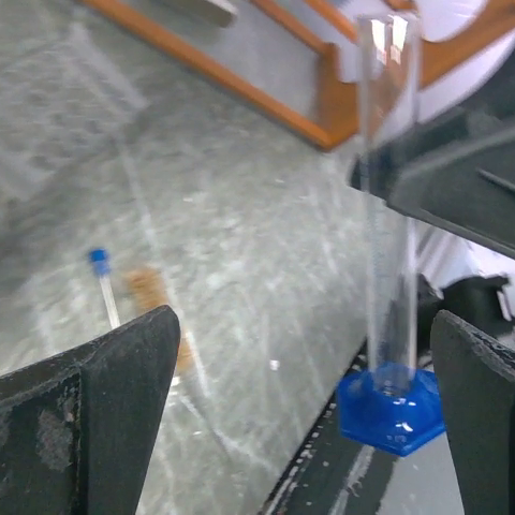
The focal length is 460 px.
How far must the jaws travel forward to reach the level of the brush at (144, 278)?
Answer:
Looks like 15.3cm.
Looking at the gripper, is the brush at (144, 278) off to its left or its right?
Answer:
Left, that's it.
